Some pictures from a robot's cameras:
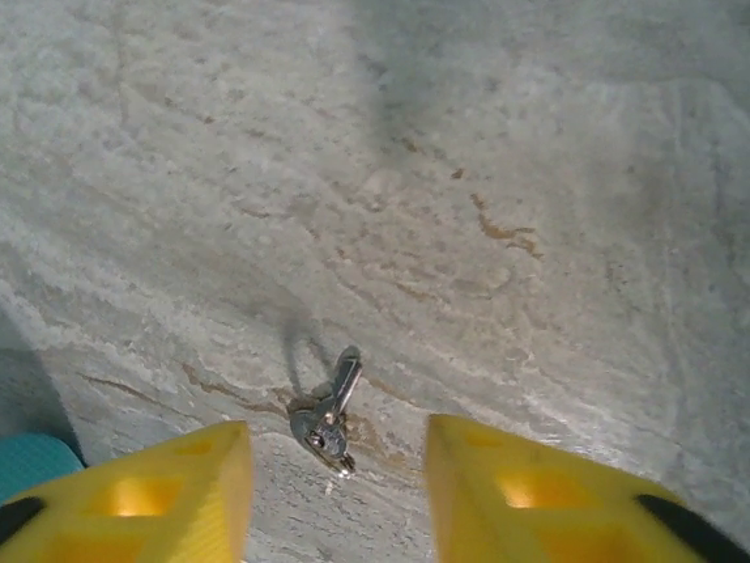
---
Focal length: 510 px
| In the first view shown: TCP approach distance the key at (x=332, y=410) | 0.027 metres |
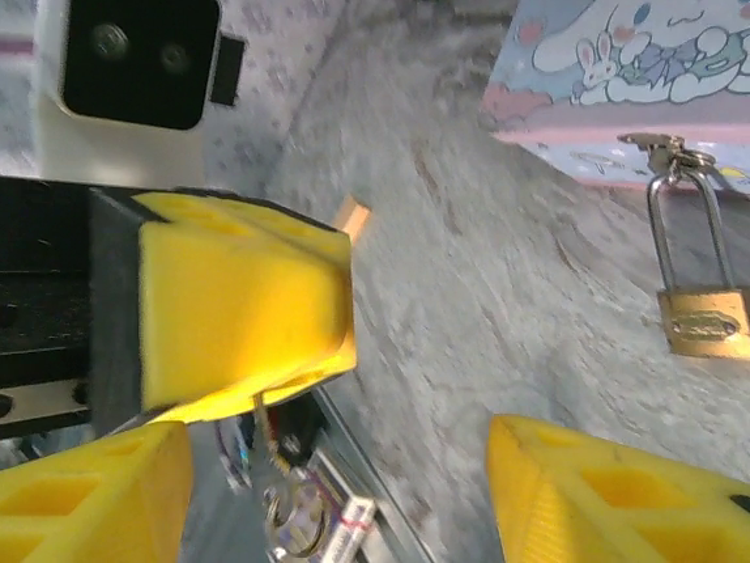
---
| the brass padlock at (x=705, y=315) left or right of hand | Right |
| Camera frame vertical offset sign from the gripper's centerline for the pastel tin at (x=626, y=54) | Up |
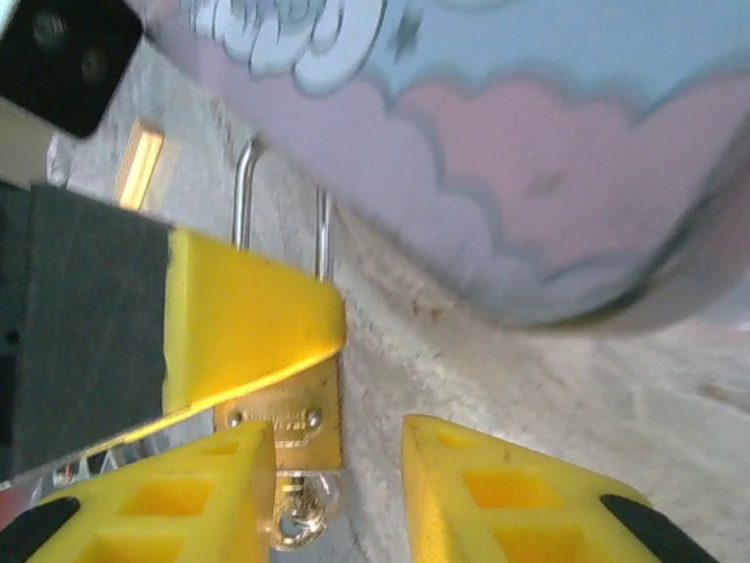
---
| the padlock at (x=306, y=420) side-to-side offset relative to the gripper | 0.007 metres left |
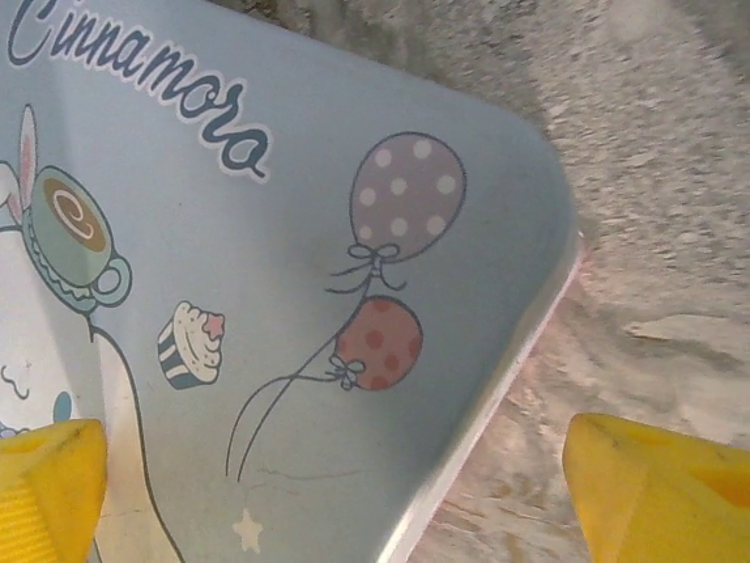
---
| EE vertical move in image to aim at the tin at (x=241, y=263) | Up |
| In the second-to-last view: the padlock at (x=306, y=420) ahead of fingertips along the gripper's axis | 0.012 metres |
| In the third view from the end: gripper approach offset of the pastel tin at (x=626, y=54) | 0.133 metres |
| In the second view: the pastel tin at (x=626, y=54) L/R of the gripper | Right |
